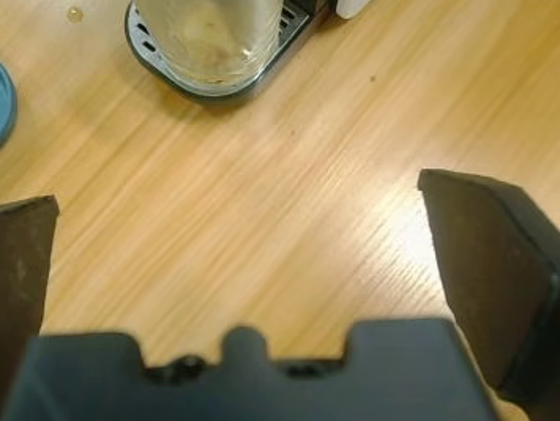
Say the depth of pixel (406, 294). Measure in meters.
0.249
Range to pixel (425, 303), in meters?
0.249
What depth would a depth sensor at the camera report for pixel (481, 232), in meters?
0.099
How far does pixel (204, 207) sit from pixel (133, 267), in meters?
0.050
How far from the camera would you say pixel (204, 207) is, in meters?
0.254
Does pixel (49, 115) fall at a range of less than 0.5 meters from the camera?
Yes
